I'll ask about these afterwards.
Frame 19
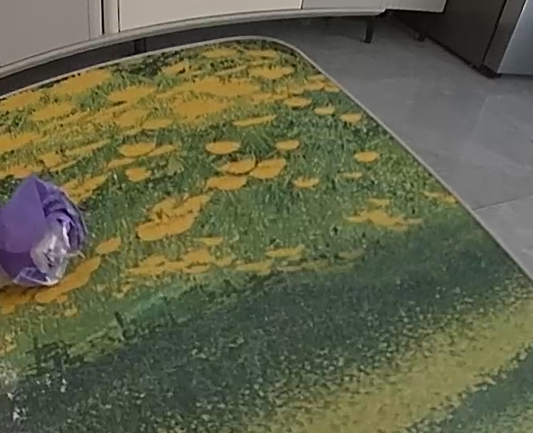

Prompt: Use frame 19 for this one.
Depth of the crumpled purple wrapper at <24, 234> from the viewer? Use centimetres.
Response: approx. 14.3 centimetres

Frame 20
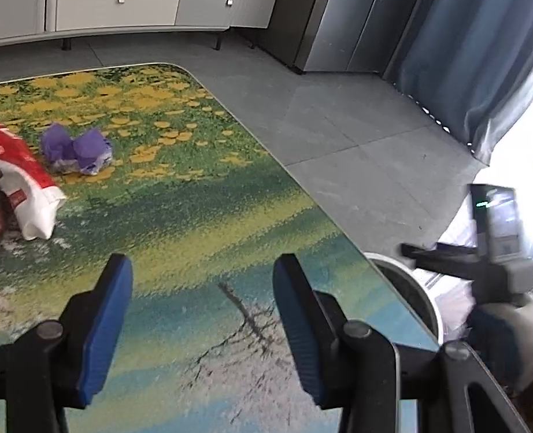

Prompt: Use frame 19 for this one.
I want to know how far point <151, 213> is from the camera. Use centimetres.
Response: approx. 19.7 centimetres

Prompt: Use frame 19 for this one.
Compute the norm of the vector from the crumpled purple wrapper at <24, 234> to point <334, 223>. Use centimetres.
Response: approx. 11.8 centimetres

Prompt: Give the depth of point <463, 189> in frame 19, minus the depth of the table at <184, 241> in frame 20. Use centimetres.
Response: 74.0 centimetres

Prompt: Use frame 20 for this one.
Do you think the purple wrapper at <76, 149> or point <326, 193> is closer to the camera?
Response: the purple wrapper at <76, 149>

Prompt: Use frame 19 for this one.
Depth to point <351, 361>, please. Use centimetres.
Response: approx. 14.4 centimetres

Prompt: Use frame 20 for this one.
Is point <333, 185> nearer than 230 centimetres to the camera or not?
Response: yes

